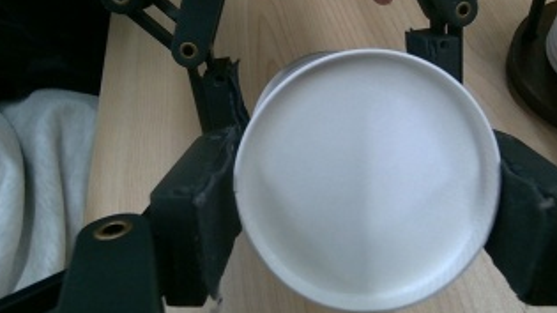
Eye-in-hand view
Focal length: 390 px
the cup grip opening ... 5.6 centimetres.
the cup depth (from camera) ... 8.2 centimetres.
